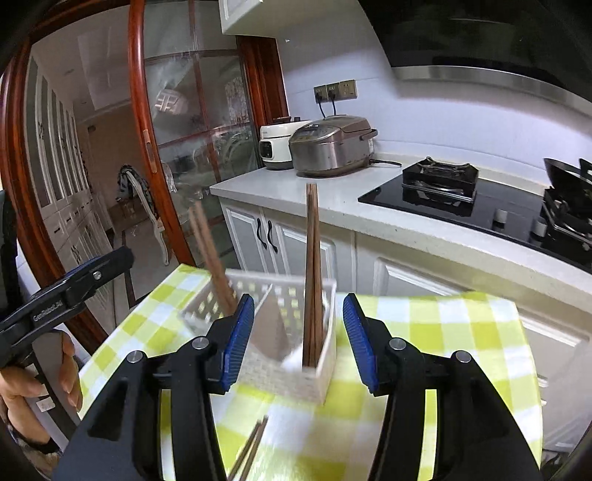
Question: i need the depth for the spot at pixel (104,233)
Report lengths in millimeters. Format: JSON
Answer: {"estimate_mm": 2383}

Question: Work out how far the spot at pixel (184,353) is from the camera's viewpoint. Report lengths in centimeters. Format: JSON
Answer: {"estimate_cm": 7.3}

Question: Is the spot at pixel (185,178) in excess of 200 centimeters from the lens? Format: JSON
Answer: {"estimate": false}

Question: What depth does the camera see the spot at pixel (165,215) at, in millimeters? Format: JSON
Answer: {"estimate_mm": 1012}

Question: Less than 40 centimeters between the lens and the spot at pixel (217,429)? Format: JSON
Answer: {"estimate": true}

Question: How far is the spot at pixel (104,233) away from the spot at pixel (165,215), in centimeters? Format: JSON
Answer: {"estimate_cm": 250.4}

